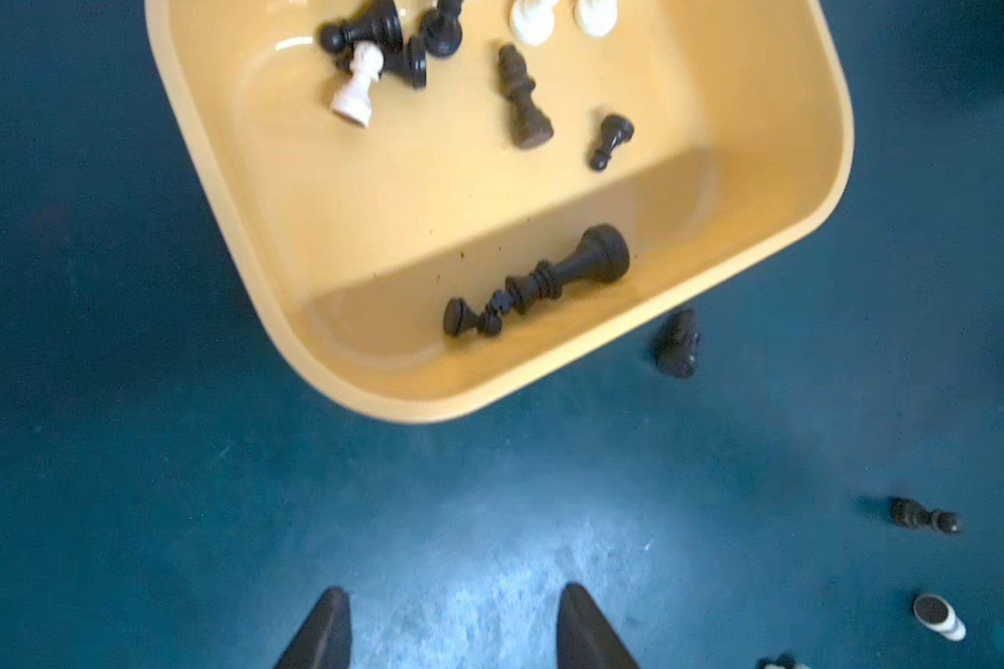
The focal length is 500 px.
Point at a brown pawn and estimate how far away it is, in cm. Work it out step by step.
Location: (529, 126)
Opposite edges: (503, 46), (536, 146)
Apparent size = √((536 − 503)² + (146 − 46)²) = 105 px
Real size ≈ 4.4 cm
Depth = focal length × real size / apparent size = 500 × 4.4 / 105 = 21.0 cm
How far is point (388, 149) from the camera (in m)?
0.21
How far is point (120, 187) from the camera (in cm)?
18.5
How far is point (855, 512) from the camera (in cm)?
27.2
